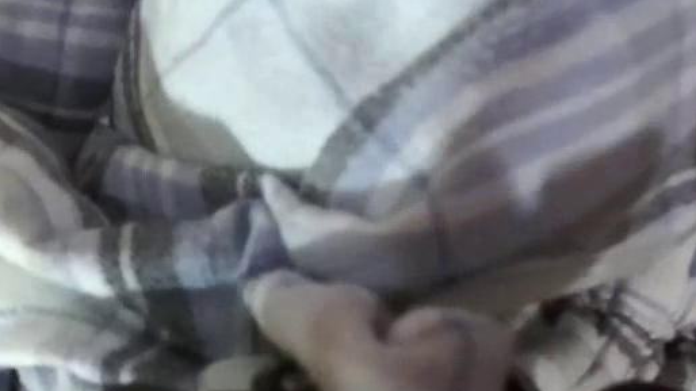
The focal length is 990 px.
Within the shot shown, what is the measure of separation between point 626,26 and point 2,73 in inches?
4.09

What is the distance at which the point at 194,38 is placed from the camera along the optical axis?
6.19 inches

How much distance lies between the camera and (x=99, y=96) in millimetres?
178

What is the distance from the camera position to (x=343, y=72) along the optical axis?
0.149 m

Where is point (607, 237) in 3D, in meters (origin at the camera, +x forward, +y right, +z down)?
(0.154, 0.037, 0.006)

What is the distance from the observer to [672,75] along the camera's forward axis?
15.0 centimetres

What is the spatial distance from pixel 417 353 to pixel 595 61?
0.048 meters

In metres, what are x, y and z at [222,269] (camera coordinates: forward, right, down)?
(0.152, -0.019, 0.011)

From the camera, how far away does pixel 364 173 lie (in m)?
0.148

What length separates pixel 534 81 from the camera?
0.145 m

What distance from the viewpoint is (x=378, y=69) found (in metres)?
0.147

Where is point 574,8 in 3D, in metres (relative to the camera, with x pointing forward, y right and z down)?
(0.143, 0.029, -0.025)

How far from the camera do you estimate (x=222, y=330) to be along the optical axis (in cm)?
15.4

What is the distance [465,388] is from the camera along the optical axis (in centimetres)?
12.9
